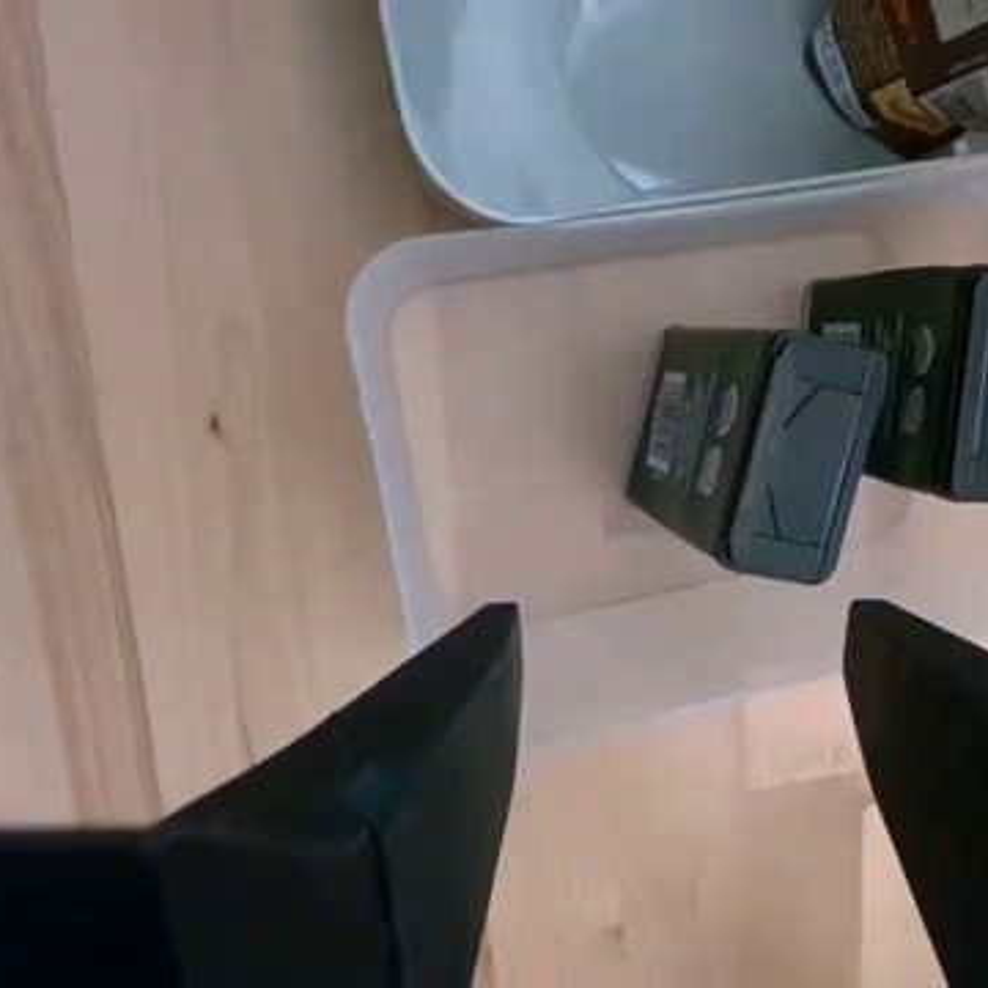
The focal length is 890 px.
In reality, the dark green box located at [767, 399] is 5 cm wide.
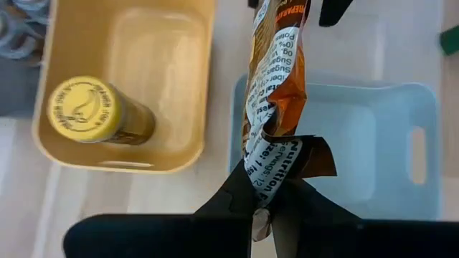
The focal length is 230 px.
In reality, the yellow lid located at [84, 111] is 5 cm wide.
